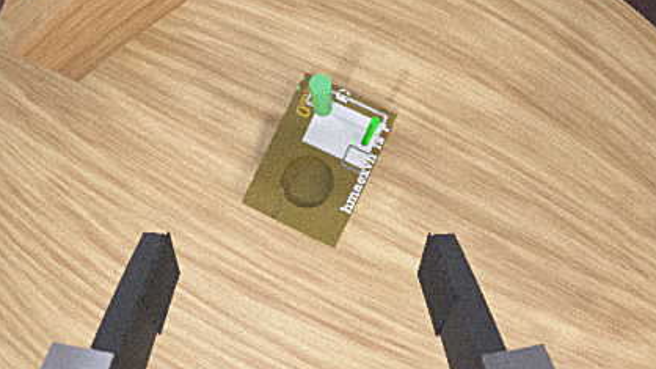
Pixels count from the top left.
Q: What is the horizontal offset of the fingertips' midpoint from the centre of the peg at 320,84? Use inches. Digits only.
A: 3
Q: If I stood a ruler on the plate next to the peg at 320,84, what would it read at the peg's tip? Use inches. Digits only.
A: 2
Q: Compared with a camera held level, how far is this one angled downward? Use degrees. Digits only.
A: 87
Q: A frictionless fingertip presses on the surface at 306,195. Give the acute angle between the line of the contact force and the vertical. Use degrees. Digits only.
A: 0
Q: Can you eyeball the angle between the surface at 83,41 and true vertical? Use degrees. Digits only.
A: 0
